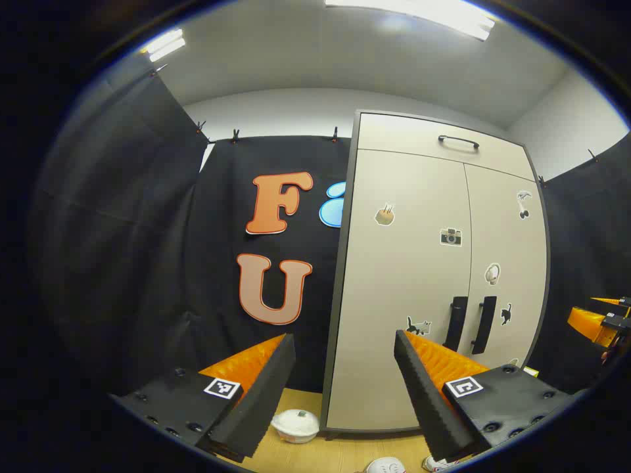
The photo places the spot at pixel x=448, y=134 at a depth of 41.7 cm.
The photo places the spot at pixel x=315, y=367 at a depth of 73.8 cm.
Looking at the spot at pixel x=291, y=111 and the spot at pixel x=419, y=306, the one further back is the spot at pixel x=291, y=111.
